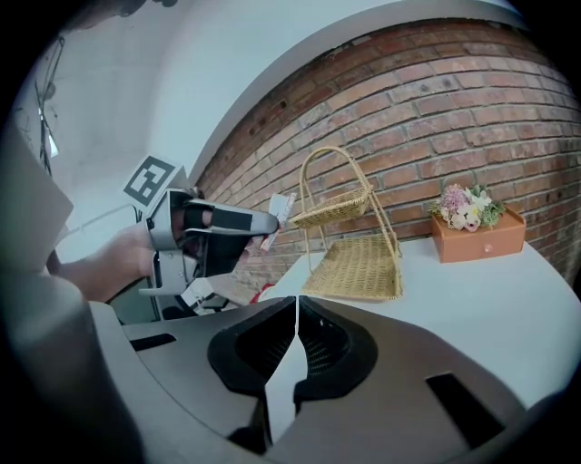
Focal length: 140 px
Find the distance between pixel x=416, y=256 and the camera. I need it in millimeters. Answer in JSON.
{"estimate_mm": 310}
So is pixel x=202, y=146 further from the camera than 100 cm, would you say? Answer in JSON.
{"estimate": false}
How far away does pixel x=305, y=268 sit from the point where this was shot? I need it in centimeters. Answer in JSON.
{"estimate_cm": 51.9}
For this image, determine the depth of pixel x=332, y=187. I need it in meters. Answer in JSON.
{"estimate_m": 0.465}
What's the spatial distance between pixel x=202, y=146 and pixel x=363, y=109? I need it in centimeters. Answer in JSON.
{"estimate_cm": 69.7}
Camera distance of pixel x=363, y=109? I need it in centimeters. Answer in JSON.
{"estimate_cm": 30.9}
